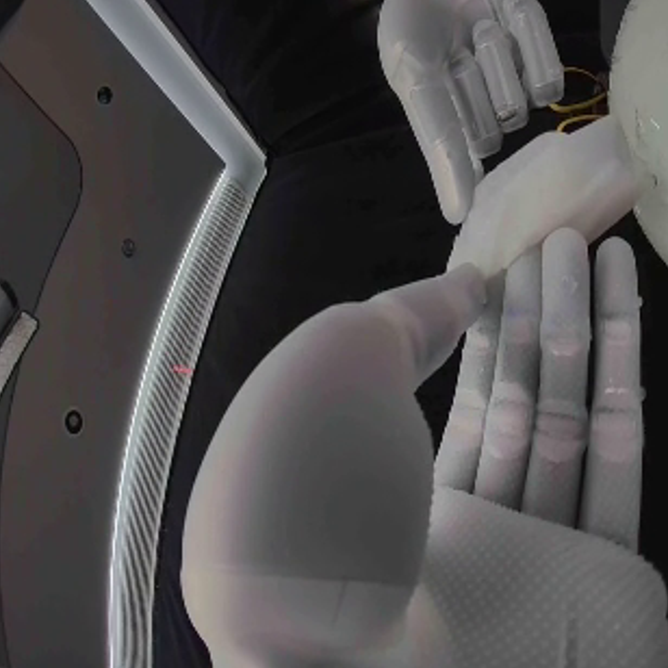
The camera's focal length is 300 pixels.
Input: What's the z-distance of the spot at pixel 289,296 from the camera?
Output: 113.1 centimetres
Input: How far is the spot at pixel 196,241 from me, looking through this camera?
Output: 140.1 centimetres
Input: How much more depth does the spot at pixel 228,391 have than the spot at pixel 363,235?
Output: 21.4 centimetres
